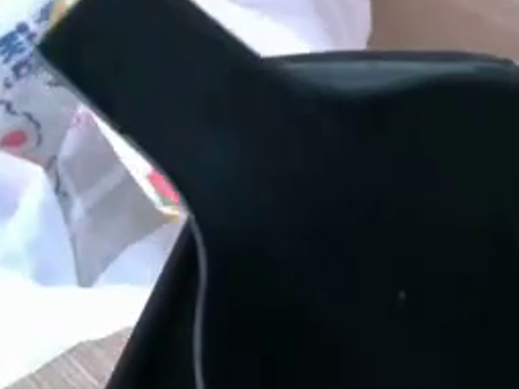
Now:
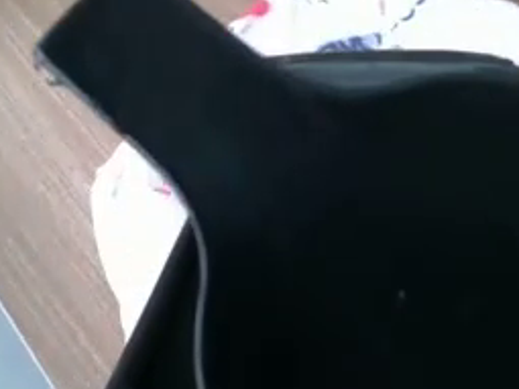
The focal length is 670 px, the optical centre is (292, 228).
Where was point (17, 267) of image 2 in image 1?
out of view
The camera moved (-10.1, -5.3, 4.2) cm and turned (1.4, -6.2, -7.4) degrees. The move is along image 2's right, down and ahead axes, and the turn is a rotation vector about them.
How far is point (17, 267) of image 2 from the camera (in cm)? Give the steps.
Same point in image 1: out of view, so can't triangulate
Depth by eye ~ 41.3 cm
